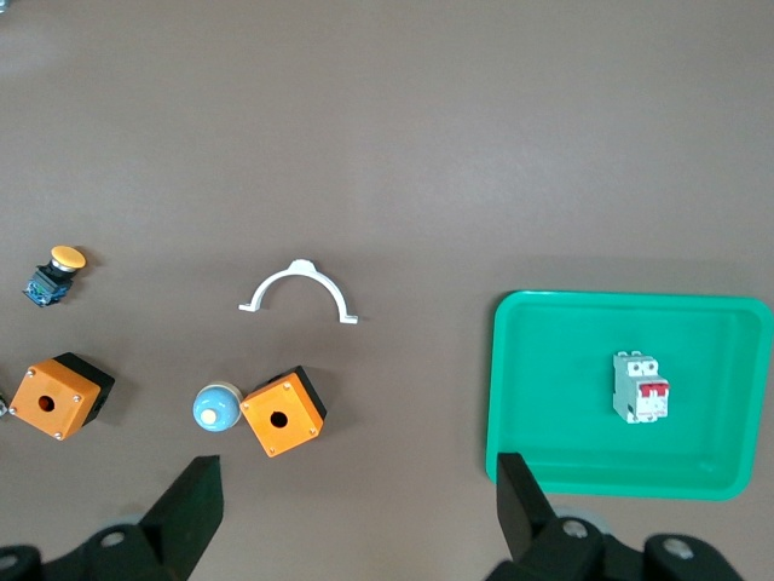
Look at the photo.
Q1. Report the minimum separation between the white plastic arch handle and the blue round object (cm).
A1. About 10.8 centimetres.

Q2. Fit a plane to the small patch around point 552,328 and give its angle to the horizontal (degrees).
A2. About 0 deg.

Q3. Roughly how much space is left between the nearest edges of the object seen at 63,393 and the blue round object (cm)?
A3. About 12.2 centimetres.

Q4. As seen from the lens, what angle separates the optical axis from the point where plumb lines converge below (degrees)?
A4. About 10 deg.

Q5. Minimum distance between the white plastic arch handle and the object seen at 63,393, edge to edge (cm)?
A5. About 21.2 centimetres.

